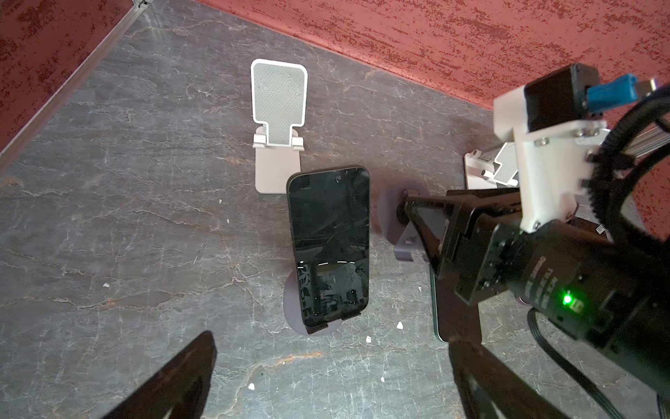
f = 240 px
* **depth order the dark phone vs the phone stand @ (277, 79) - farther:** The phone stand.
* **breadth of the dark phone:** 7.0 centimetres.
* **true distance the phone stand @ (277, 79) to the dark phone @ (329, 195):** 17.3 centimetres.
